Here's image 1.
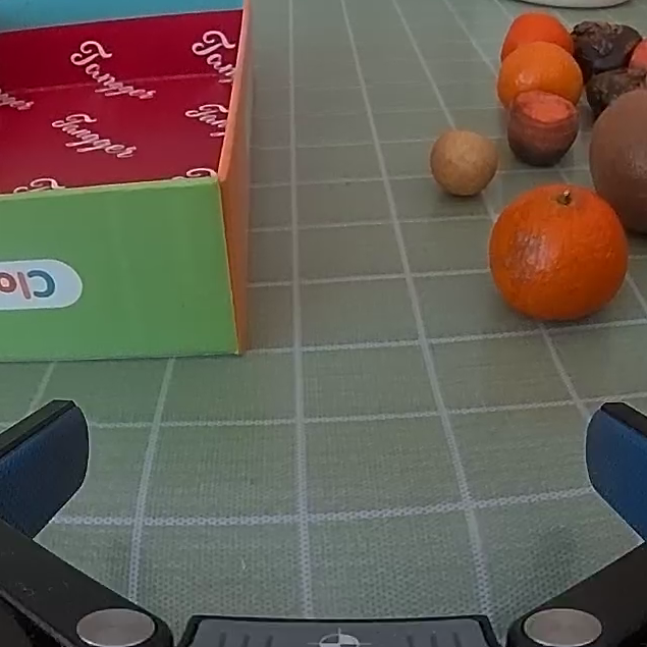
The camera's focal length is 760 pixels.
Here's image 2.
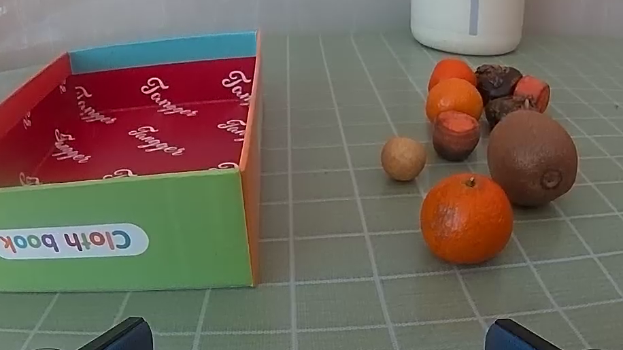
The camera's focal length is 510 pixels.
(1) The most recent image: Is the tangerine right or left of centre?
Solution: Right.
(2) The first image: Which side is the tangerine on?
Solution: Right.
